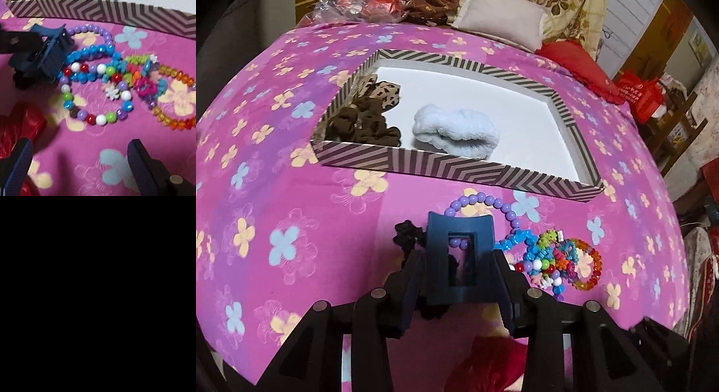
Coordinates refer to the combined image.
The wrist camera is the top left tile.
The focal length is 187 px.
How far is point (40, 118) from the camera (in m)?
0.152
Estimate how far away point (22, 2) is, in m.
0.264
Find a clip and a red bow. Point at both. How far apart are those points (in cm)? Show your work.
Clip: pixel (44, 59), depth ≈ 17.9 cm
Red bow: pixel (7, 129), depth ≈ 16.1 cm
Gap across the image ≈ 7.4 cm
Depth gap = 17.9 − 16.1 = 1.8 cm
Distance = √(gap across the image² + depth gap²) = √(7.4² + 1.8²) = 7.6 cm
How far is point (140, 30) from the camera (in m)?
0.210
